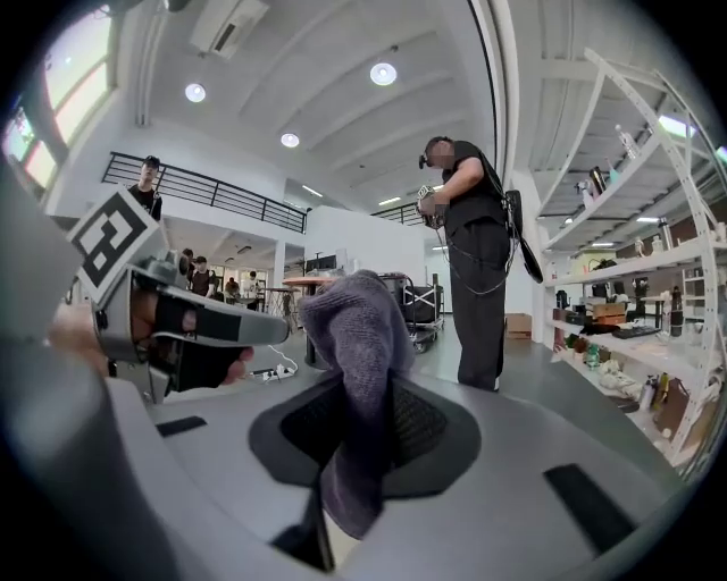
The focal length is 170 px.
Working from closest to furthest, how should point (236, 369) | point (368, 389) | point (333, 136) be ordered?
1. point (368, 389)
2. point (236, 369)
3. point (333, 136)

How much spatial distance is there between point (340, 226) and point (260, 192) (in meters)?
2.893

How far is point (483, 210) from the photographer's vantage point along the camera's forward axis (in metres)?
0.675

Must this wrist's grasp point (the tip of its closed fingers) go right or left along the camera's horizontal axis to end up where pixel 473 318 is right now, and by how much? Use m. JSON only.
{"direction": "right", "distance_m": 0.519}

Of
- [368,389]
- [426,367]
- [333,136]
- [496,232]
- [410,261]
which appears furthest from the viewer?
[333,136]

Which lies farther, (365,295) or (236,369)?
(236,369)

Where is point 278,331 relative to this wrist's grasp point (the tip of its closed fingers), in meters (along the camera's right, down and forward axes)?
(-0.068, -0.012, 0.032)

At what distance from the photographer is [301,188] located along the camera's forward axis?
612.0cm

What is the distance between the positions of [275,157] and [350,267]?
4811mm

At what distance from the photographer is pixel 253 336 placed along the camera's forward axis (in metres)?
0.121

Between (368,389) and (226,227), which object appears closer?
(368,389)

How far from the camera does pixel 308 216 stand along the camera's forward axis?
18.391 feet

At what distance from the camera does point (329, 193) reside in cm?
659.6

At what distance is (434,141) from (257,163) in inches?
235.68

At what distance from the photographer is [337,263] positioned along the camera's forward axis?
4.093m

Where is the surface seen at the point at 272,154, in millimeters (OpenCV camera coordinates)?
(-3135, -4404, 4547)

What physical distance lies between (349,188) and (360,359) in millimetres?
8322

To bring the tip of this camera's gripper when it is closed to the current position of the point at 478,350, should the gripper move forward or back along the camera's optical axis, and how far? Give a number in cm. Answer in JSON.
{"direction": "forward", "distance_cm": 60.2}

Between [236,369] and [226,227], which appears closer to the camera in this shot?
[236,369]

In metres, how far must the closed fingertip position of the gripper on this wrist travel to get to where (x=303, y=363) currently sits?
1.563

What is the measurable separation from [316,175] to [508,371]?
24.738ft

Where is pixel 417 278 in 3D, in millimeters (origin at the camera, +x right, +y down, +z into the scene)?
(1052, -128, 3341)

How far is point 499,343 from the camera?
689 mm

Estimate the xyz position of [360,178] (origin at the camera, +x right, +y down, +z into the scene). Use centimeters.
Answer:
(-17.4, -439.3, 641.6)

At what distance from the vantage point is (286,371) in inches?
45.11

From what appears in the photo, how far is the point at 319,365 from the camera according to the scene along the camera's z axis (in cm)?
138.3

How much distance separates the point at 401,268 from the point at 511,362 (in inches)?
103.43
